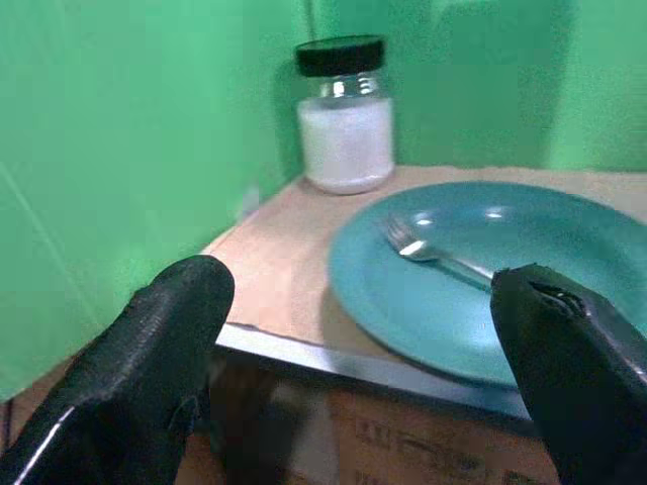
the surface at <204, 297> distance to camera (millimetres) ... 85
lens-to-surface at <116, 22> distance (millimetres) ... 276
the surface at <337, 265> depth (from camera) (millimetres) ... 303
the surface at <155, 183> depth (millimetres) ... 324
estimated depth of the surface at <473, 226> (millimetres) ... 349
